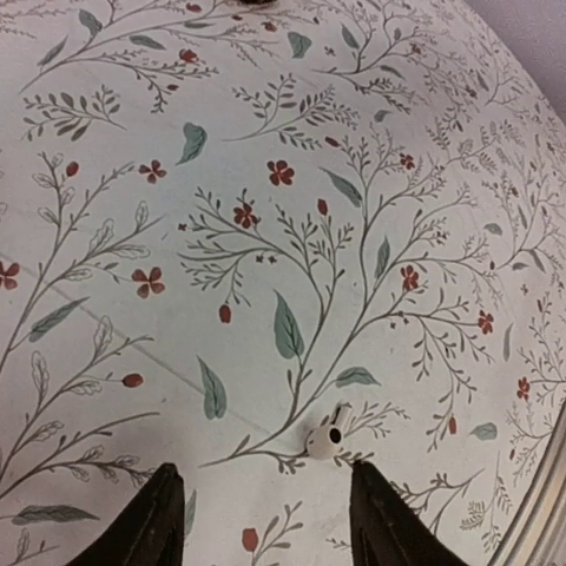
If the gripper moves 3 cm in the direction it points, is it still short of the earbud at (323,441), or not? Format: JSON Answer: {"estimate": true}
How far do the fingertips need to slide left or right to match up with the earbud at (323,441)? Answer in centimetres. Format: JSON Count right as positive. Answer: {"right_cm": 2.4}
